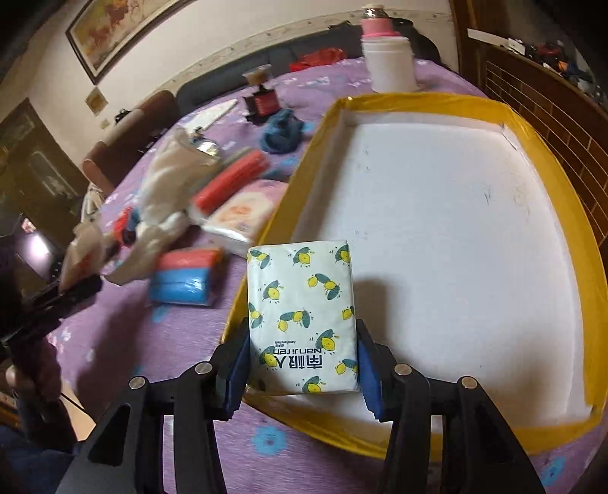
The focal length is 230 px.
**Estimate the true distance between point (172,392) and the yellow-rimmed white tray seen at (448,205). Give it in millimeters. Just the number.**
208

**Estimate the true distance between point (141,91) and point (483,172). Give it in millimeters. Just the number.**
2452

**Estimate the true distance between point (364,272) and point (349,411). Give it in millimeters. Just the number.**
89

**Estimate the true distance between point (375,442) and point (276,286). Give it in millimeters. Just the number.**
100

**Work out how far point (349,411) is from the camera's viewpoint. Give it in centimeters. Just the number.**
10.9

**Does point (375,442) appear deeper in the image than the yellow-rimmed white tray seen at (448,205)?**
No.

